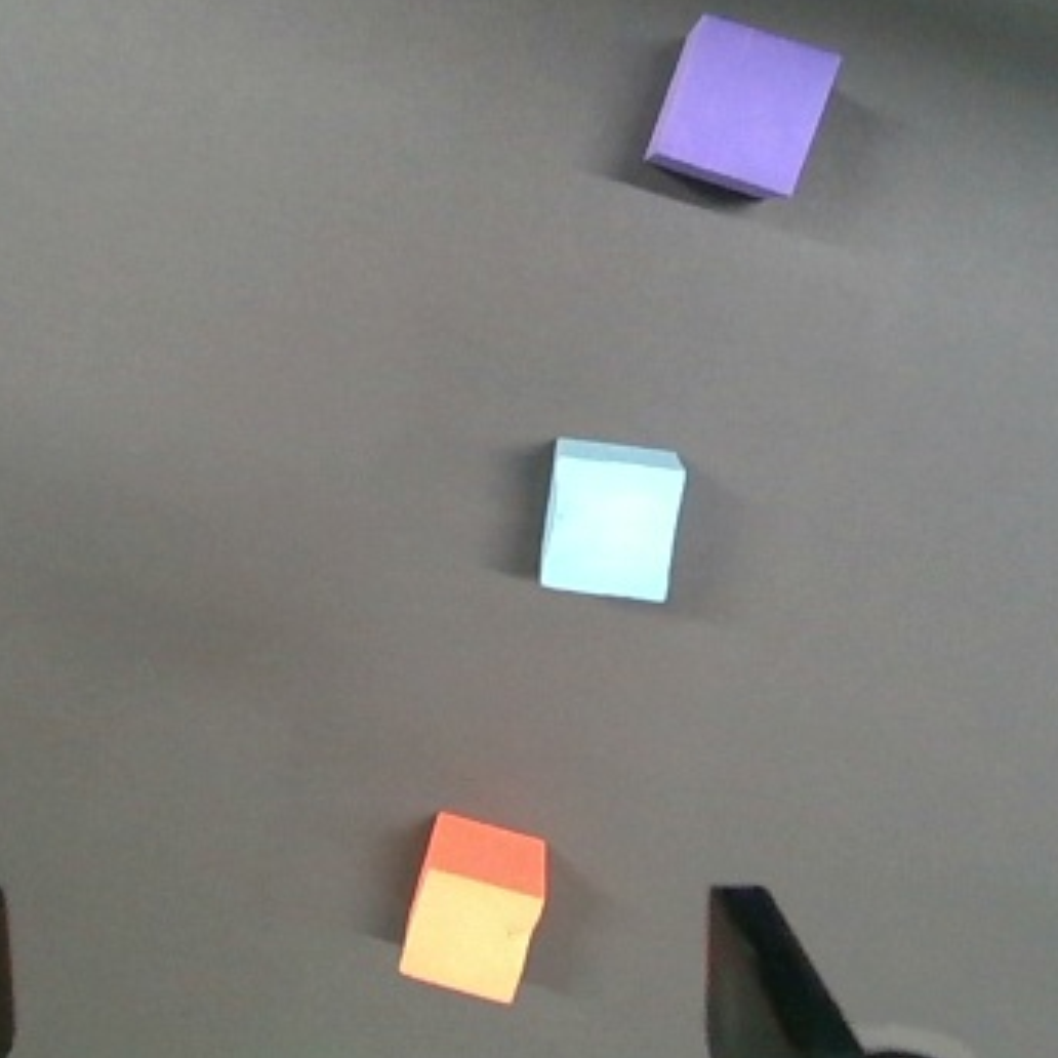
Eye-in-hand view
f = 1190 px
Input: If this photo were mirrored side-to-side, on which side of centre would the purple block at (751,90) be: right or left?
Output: left
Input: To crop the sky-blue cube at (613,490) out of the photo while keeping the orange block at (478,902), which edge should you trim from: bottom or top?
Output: top
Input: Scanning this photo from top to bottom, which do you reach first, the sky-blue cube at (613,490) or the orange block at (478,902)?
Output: the sky-blue cube
